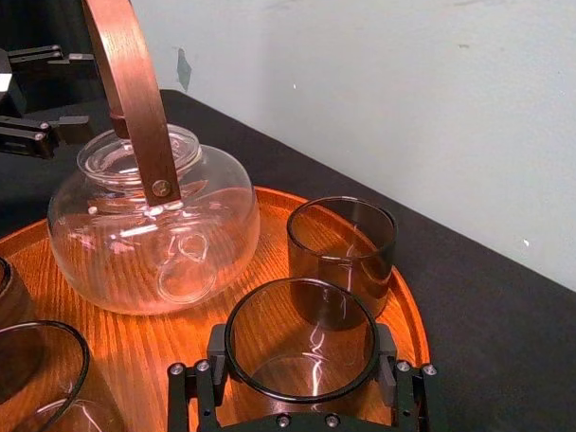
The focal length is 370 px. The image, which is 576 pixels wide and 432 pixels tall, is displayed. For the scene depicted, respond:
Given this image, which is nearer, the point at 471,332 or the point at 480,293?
the point at 471,332

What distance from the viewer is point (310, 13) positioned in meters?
0.40

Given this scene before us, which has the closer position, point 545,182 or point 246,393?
point 246,393

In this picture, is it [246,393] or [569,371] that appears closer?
[246,393]

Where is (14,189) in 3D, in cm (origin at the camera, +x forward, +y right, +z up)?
(42.8, -31.6, 3.1)

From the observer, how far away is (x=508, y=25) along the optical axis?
254mm

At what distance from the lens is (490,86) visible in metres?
0.28

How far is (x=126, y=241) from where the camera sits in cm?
22.0

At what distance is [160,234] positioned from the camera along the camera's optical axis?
220 mm

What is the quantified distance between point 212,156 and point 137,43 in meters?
0.10

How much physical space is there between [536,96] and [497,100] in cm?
2.6

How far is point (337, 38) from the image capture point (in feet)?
1.25

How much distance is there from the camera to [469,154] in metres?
0.31

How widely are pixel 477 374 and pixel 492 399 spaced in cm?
1.5

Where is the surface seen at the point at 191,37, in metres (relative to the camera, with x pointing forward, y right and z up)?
(0.652, -0.167, 0.311)

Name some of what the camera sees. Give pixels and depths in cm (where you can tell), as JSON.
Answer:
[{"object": "tray", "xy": [410, 317], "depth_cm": 23.0}, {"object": "glass", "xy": [300, 337]}]

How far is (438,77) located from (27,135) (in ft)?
1.02

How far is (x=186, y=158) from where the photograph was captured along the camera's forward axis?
0.25m
